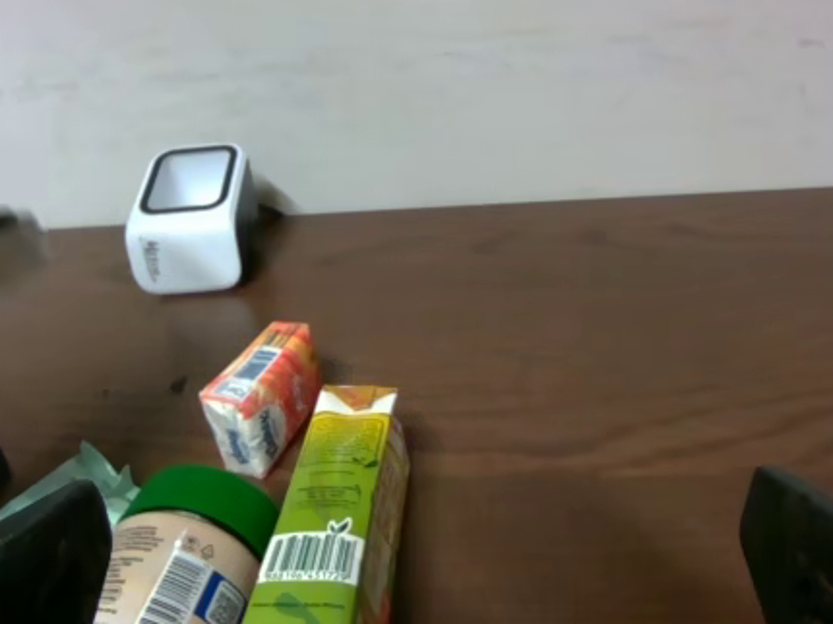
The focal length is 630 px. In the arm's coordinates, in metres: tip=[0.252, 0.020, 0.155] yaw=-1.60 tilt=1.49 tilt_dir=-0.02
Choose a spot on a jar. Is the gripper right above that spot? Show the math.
Jar: pixel (194, 530)
Spot straight below the gripper: below the image
Gap right in the image ~ -0.090 m
Gap up in the image ~ 0.088 m
Image right, in the arm's axes = (cos(yaw), sin(yaw)) = (cos(-1.60), sin(-1.60)) = (-0.029, -1.000)
Image up, in the arm's axes = (-sin(yaw), cos(yaw)) = (1.000, -0.029)
Move = gap right * image right + gap up * image up = -0.090 * (-0.029, -1.000) + 0.088 * (1.000, -0.029) = (0.091, 0.087) m
Goal = tip + move = (0.252, 0.020) + (0.091, 0.087) = (0.343, 0.107) m
Length of the move = sqrt(0.091**2 + 0.087**2) = 0.126 m
Lined up (within 0.02 m)? 0.126 >= 0.02, so no
